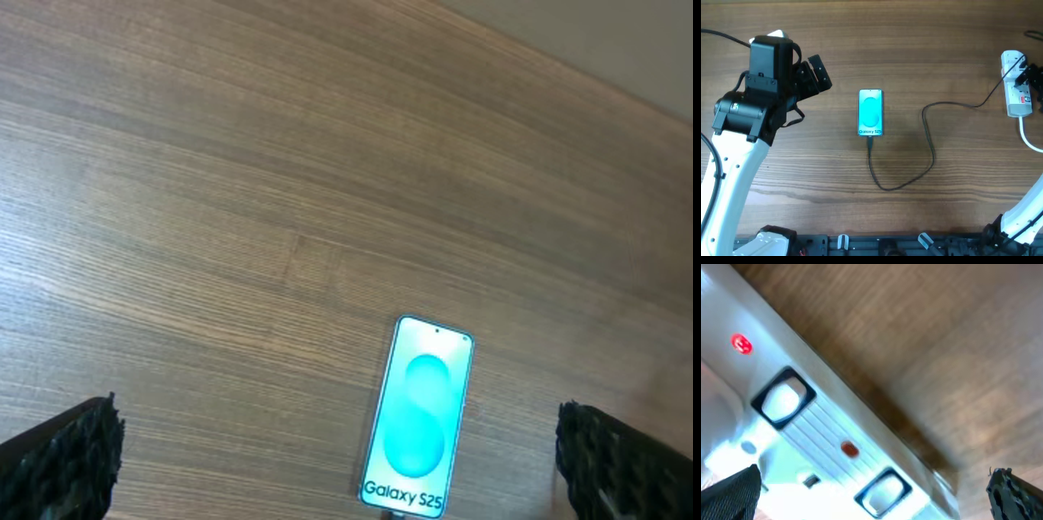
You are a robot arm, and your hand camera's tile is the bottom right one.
the spot at (719, 322) depth value (cm) ... 8.1
depth reading for the strip located at (797, 423) (cm) ... 8.9
line length the strip located at (797, 423) to the spot at (955, 473) (cm) ... 7.7
